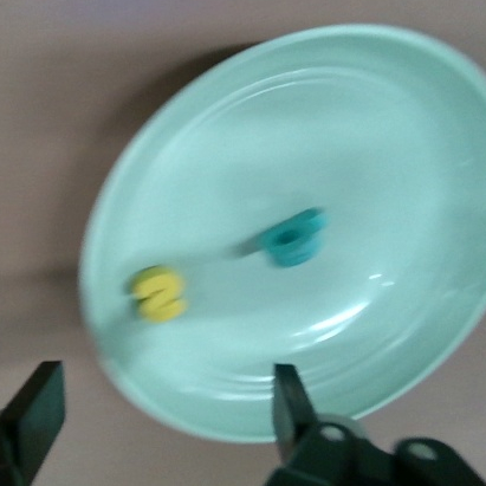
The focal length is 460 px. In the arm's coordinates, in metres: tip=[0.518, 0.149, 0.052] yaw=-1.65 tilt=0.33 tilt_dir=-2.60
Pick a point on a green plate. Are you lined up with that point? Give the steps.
Green plate: pixel (368, 124)
Spot straight below the gripper: (156, 312)
Error right in the picture ≈ 0.096 m
Error up in the picture ≈ 0.079 m
Picture right, in the arm's axes = (cos(yaw), sin(yaw)) = (cos(-1.65), sin(-1.65)) = (-0.079, -0.997)
Picture up, in the arm's axes = (-sin(yaw), cos(yaw)) = (0.997, -0.079)
Move = error right × picture right + error up × picture up = 0.096 × (-0.079, -0.997) + 0.079 × (0.997, -0.079) = (0.071, -0.102) m
New position = tip + move = (0.518, 0.149) + (0.071, -0.102) = (0.589, 0.047) m
Length of the move = √(0.071² + (-0.102)²) = 0.124 m
Lined up (within 0.02 m)? 0.124 ≥ 0.02, so no
